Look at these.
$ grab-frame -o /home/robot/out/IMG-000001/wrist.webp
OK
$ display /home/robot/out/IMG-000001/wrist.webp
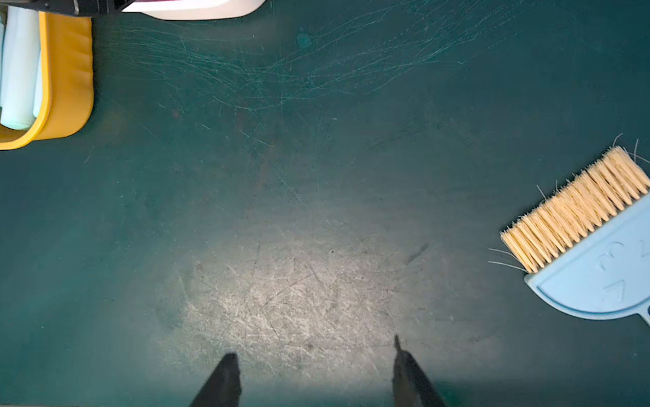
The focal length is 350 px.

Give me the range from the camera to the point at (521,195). 293 mm
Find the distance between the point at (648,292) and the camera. 285 mm
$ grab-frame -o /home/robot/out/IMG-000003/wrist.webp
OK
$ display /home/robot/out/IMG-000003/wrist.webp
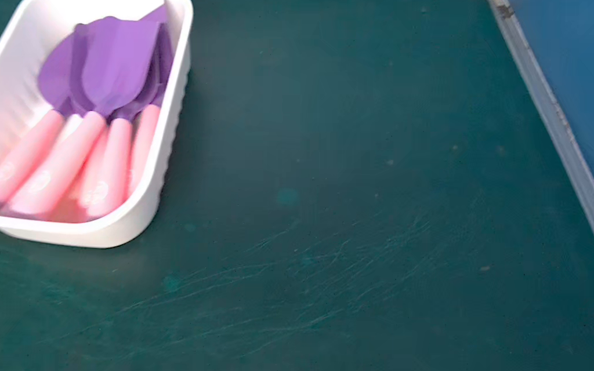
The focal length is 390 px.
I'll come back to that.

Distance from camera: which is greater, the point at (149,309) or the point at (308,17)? the point at (308,17)
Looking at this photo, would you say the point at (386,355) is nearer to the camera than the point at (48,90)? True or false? true
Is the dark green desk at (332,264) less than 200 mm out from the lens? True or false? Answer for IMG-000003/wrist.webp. false
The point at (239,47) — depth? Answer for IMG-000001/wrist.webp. 309 mm
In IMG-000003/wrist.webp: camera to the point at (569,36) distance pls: 455 mm
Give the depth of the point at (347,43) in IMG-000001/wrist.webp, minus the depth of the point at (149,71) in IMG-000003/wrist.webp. -58 mm
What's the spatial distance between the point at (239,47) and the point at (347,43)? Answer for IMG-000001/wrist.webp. 100 mm
